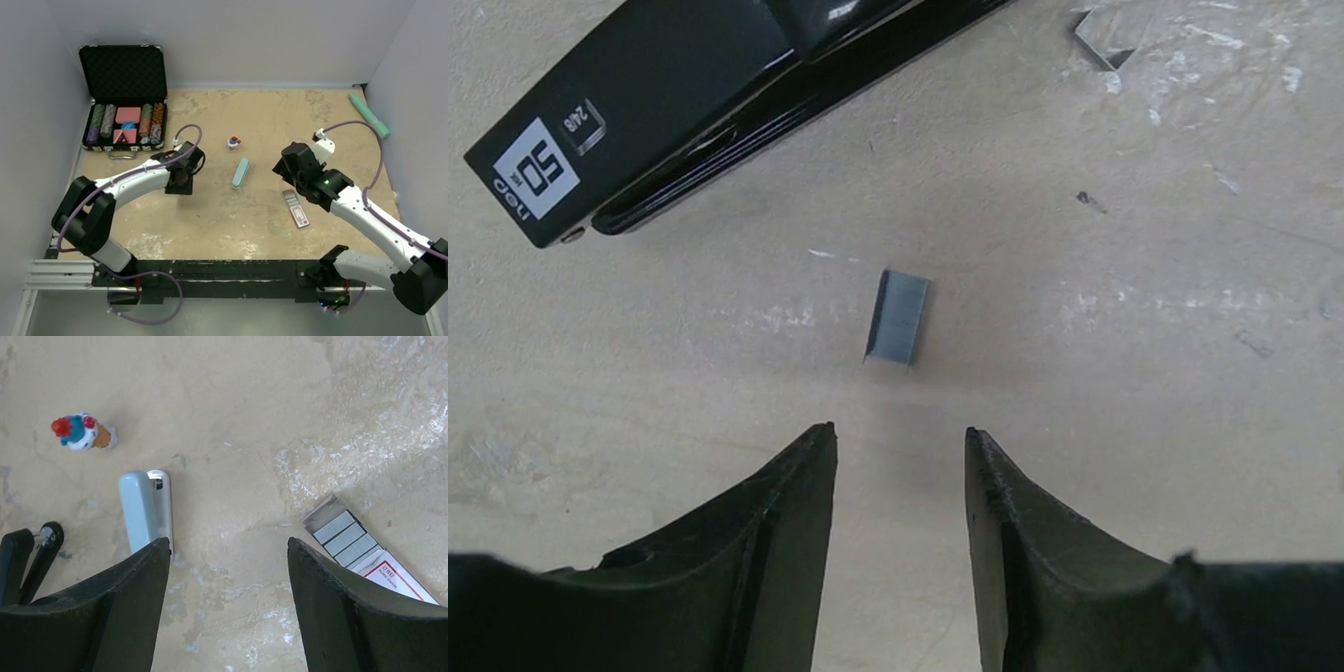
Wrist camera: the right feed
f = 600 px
What is the current distance between the fingertips and the black stapler at <693, 105>? No need to be exact.
~3 in
